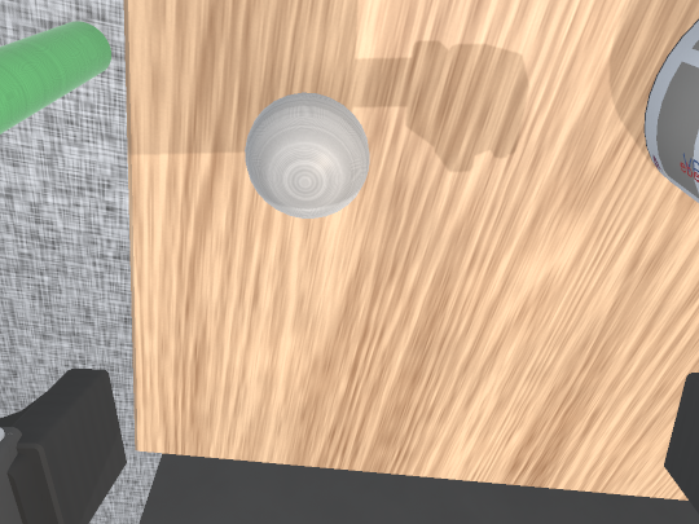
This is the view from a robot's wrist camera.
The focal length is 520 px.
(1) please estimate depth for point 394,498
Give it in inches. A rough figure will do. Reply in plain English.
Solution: Measured from the camera, point 394,498 is 17 inches away.
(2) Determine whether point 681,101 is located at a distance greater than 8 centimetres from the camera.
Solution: Yep
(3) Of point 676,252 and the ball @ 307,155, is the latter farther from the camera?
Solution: Nope
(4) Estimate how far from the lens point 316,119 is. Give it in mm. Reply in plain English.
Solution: Looking through the camera, point 316,119 is about 151 millimetres away.
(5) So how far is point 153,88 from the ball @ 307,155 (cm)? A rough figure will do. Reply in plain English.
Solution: The actual distance between point 153,88 and the ball @ 307,155 is close to 7 centimetres.
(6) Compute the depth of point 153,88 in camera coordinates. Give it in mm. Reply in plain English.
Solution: From the viewpoint of this photo, point 153,88 is 177 millimetres away.
